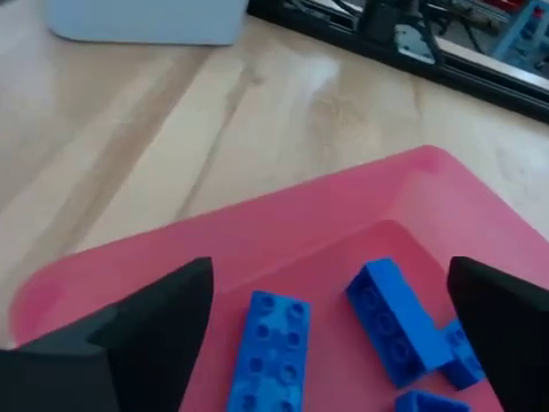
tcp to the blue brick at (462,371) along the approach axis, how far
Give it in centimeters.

about 6.2 cm

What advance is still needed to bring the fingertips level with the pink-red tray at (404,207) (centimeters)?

about 16.6 cm

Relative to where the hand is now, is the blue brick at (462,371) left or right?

right

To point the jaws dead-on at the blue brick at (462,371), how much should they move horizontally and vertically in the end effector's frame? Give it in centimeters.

right: 8.1 cm and down: 9.9 cm

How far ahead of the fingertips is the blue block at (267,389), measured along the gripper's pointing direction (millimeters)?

about 26 mm

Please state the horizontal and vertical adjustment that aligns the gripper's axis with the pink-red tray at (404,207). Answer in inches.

right: 2.8 in and down: 1.7 in

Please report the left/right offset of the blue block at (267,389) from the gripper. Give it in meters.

left: 0.023 m

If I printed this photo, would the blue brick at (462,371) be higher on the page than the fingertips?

no

